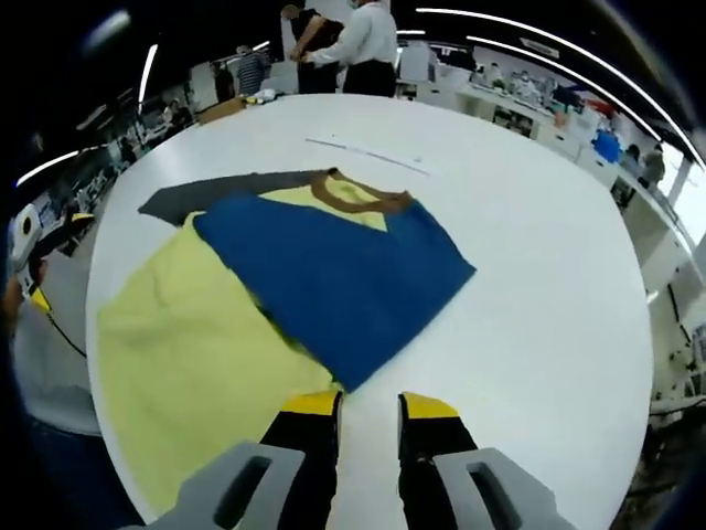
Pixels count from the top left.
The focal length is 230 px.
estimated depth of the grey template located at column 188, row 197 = 12.4 in.
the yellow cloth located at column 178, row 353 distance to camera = 5.9 in.
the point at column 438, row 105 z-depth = 63.6 in.
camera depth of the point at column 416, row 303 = 6.9 in.
